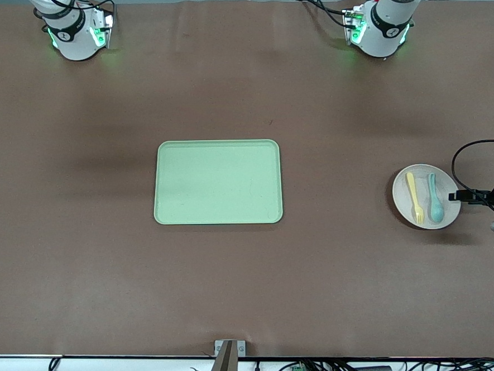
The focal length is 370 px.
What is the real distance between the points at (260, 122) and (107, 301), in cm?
70.8
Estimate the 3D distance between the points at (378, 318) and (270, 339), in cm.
29.5
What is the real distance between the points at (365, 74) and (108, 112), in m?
0.882
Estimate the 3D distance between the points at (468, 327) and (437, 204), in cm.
33.1
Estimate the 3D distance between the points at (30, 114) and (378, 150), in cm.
114.6
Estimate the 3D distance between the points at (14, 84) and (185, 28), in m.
0.627
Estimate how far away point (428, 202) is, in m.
1.094
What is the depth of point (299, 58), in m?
1.298
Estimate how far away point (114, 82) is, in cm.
127.4
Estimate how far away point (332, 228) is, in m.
1.078
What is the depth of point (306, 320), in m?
0.991
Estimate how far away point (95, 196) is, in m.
1.127
